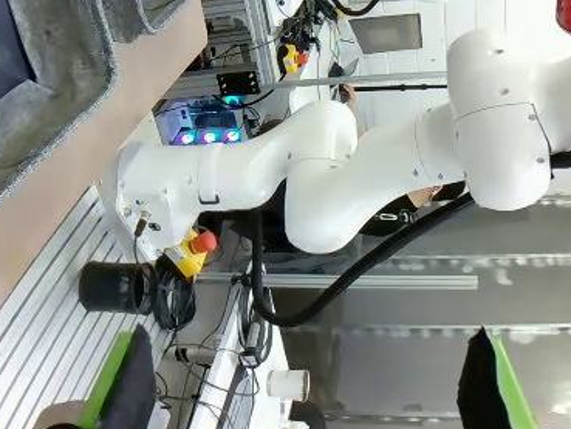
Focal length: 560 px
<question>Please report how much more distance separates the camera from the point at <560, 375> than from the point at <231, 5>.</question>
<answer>roughly 1.15 metres</answer>
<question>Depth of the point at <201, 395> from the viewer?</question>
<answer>roughly 1.06 metres</answer>
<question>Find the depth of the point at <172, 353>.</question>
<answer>roughly 1.14 metres</answer>
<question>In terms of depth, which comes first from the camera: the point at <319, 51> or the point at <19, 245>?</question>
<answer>the point at <19, 245></answer>
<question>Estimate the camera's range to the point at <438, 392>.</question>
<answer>roughly 3.02 metres</answer>
